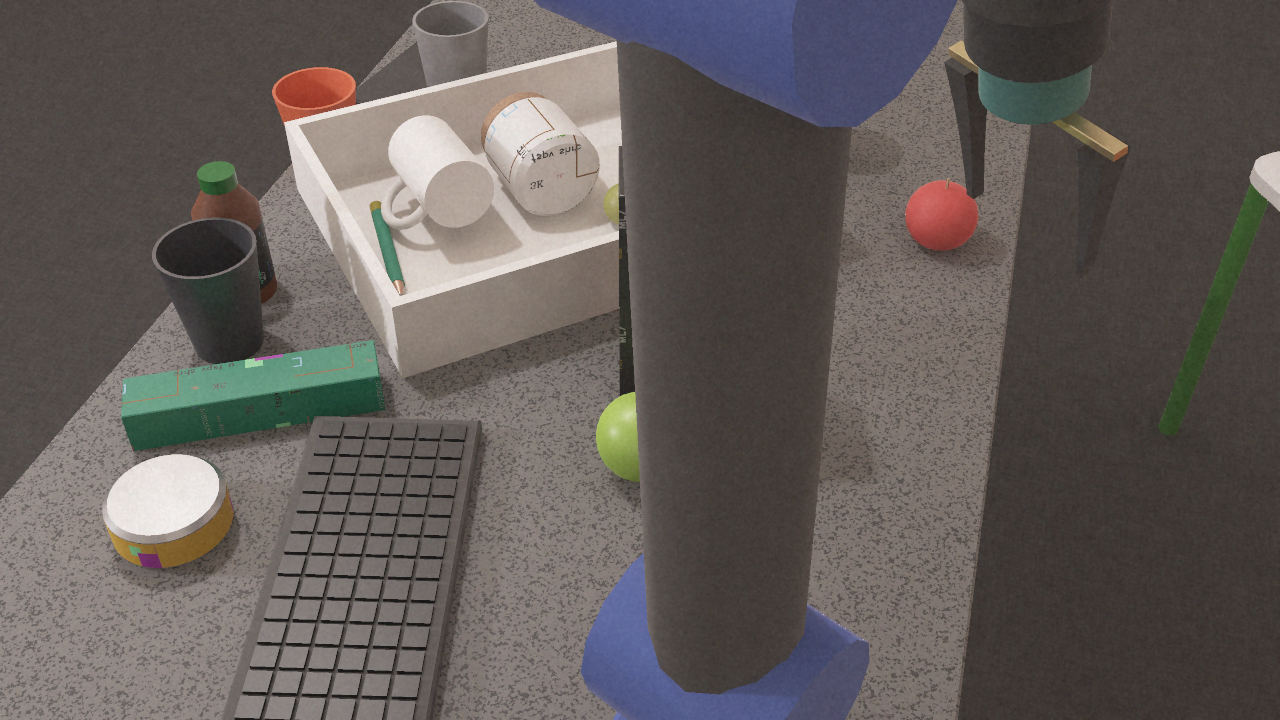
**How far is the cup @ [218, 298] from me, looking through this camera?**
1.035m

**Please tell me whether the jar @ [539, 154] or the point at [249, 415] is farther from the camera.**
the jar @ [539, 154]

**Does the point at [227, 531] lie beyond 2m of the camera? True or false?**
false

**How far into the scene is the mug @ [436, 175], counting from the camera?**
1.149m

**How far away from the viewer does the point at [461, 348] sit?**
1.090m

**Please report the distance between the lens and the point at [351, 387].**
1.027m

